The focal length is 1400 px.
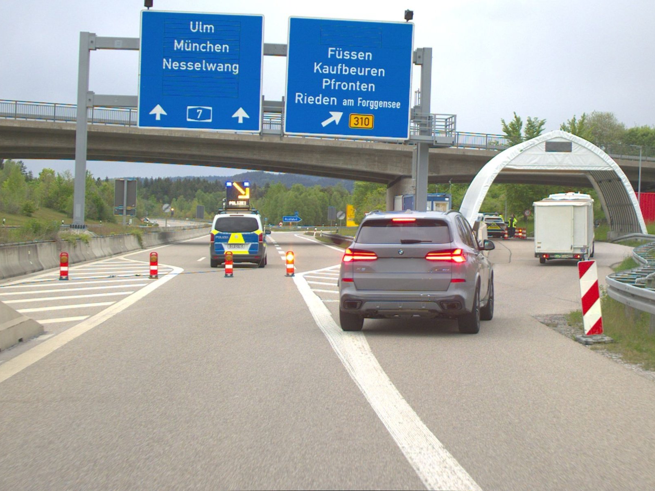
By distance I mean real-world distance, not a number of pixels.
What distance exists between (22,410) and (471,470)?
14.2ft

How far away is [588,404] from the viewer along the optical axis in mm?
12203

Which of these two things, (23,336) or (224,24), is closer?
(23,336)

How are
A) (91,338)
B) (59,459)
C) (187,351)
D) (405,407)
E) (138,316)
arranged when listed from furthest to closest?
(138,316), (91,338), (187,351), (405,407), (59,459)

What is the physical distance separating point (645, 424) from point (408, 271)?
26.3ft

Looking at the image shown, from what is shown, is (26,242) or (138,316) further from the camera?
(26,242)

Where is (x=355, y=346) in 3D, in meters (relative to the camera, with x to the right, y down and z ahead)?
(0.36, 1.29, 17.92)

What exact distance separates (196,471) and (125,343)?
9608 millimetres

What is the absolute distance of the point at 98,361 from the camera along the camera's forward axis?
1567cm

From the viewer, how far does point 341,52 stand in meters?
60.0

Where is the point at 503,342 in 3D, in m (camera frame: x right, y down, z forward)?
(2.36, 1.29, 18.80)

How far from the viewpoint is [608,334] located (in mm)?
18899

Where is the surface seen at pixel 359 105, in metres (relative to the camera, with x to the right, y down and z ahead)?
(1.36, -5.96, 60.04)

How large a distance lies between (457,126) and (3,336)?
159ft

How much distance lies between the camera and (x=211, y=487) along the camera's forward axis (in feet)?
27.0

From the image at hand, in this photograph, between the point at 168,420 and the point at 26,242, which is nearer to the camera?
the point at 168,420

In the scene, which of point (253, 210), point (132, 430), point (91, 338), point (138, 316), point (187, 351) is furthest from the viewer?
point (253, 210)

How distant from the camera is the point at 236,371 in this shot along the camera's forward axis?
48.4 ft

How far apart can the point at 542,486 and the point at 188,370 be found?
23.0ft

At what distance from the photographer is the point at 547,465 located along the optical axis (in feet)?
29.5

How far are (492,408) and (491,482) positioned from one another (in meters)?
3.54

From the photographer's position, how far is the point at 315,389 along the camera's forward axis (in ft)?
43.6

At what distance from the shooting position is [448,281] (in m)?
18.8
